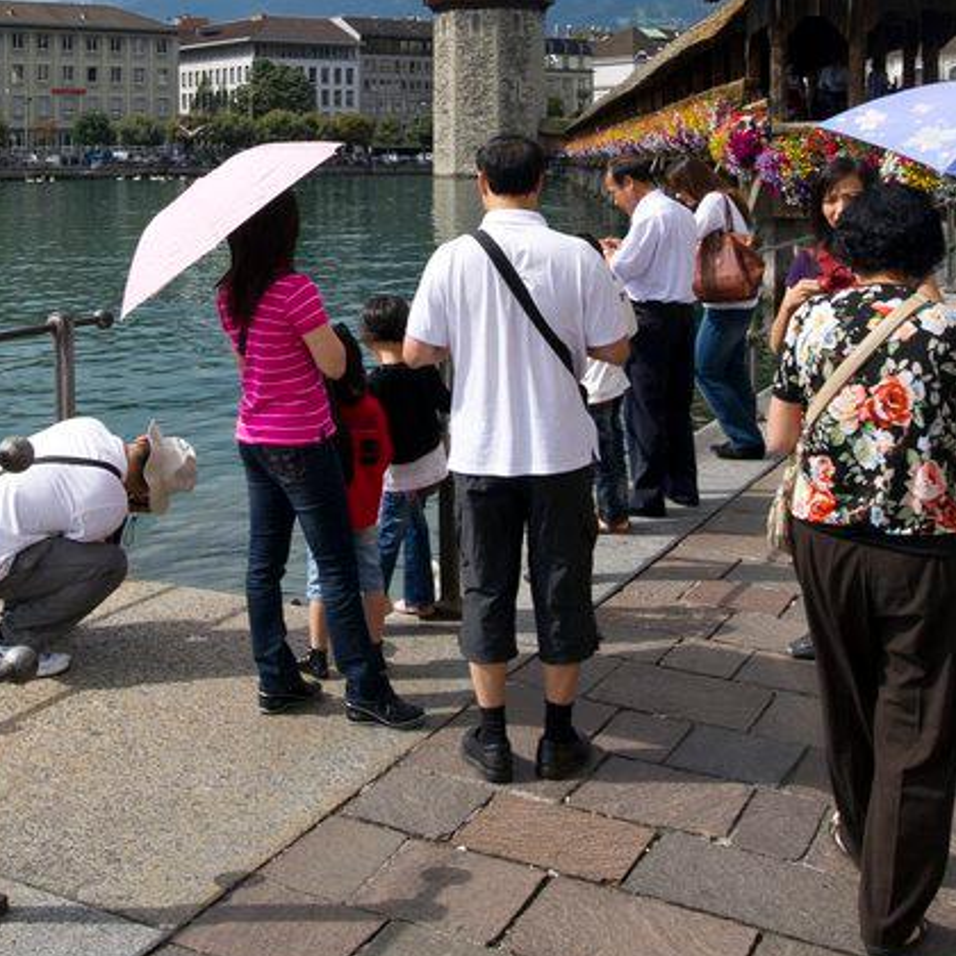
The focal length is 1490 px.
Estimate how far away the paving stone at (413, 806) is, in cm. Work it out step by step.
Opposite edges: (349, 808), (496, 791)
Physical size: about 39.2 cm
Size in pixels = sqrt((496 - 349)^2 + (808 - 791)^2) = 148 px
Distance from the camera = focal length * physical size / size in pixels = 1490 * 39.2 / 148 = 394.6 cm
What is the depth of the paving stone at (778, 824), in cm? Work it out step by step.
Opposite edges: (735, 837), (831, 837)
Physical size: about 24.6 cm
Size in pixels = 831 - 735 = 96 px
Distance from the camera = focal length * physical size / size in pixels = 1490 * 24.6 / 96 = 381.8 cm
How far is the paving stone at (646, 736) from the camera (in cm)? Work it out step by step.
Opposite edges: (589, 729), (680, 742)
Physical size: about 27.3 cm
Size in pixels = sqrt((680 - 589)^2 + (742 - 729)^2) = 92 px
Distance from the camera = focal length * physical size / size in pixels = 1490 * 27.3 / 92 = 442.1 cm
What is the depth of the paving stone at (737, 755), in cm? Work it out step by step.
Opposite edges: (678, 744), (795, 769)
Physical size: about 34.3 cm
Size in pixels = sqrt((795 - 678)^2 + (769 - 744)^2) = 120 px
Distance from the camera = focal length * physical size / size in pixels = 1490 * 34.3 / 120 = 425.9 cm
